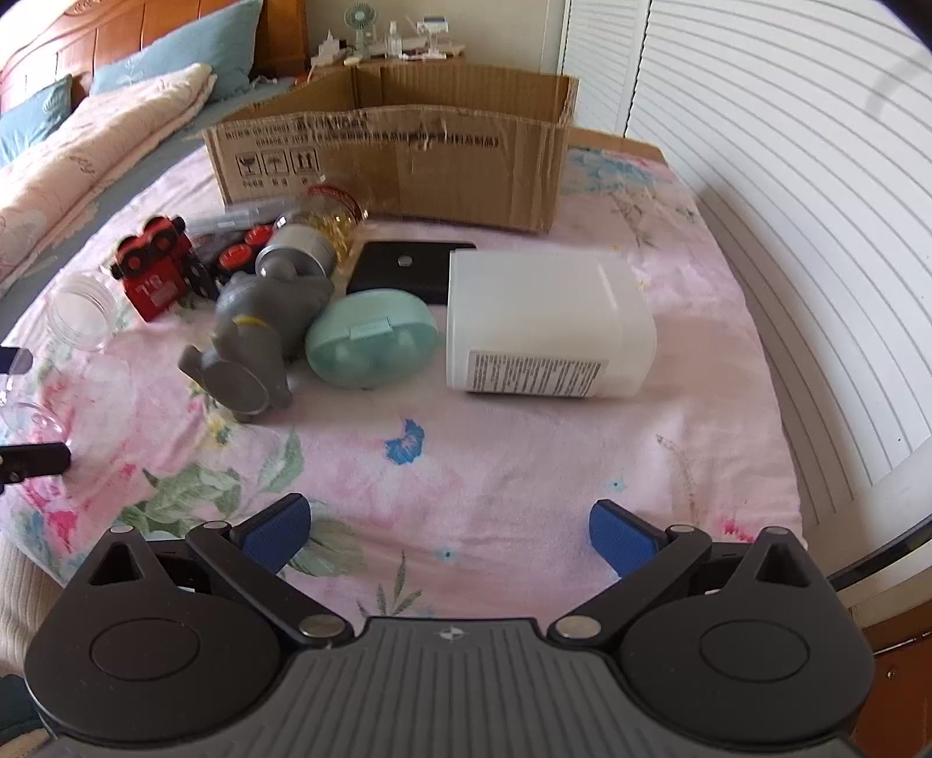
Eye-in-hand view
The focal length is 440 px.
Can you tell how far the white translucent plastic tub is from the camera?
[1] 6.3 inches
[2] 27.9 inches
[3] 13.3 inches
1
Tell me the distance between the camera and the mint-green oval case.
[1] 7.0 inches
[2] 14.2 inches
1
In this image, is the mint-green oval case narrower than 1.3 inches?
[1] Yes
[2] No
2
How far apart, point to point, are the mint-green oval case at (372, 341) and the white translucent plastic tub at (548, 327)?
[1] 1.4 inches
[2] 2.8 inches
2
